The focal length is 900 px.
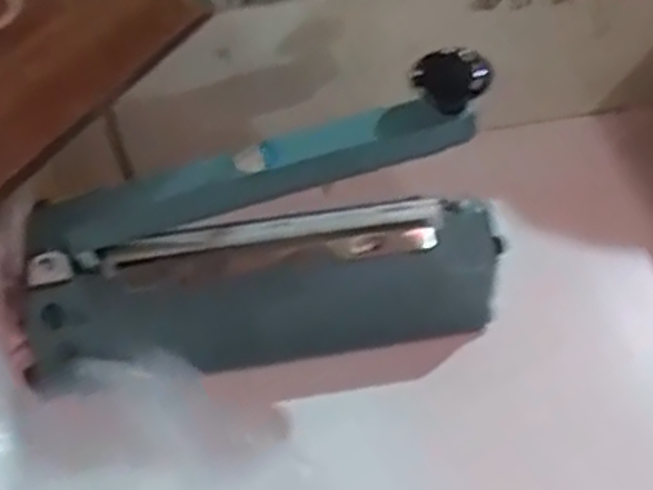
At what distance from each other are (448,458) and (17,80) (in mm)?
350

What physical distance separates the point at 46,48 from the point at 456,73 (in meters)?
0.255

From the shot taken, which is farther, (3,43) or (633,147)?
(633,147)

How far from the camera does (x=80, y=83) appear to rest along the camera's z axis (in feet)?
1.760

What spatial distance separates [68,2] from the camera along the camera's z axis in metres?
0.596

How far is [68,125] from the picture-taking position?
517mm

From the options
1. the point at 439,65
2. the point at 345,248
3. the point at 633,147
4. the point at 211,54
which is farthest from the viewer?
the point at 633,147

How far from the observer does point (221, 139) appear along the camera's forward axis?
67.4 centimetres

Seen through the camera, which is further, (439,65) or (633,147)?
(633,147)

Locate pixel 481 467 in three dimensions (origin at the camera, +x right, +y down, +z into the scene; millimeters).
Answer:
(95, 137, 556)

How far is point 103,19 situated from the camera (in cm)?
57.9

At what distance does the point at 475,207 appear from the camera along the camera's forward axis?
23.18 inches

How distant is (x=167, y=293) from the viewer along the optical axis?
1.832 ft

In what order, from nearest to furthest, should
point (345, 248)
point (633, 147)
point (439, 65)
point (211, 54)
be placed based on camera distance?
point (439, 65) → point (345, 248) → point (211, 54) → point (633, 147)

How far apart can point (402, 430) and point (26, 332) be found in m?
0.239

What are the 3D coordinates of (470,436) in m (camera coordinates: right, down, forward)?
(0.090, 0.120, 0.565)

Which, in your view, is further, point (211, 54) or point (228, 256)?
point (211, 54)

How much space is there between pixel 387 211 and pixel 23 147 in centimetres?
22.7

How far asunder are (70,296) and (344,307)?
6.96 inches

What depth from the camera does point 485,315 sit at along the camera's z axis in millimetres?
619

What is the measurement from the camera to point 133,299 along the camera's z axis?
0.553m

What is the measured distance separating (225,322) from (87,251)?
99mm

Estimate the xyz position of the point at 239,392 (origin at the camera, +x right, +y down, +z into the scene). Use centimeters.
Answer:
(-5.5, 9.4, 57.1)
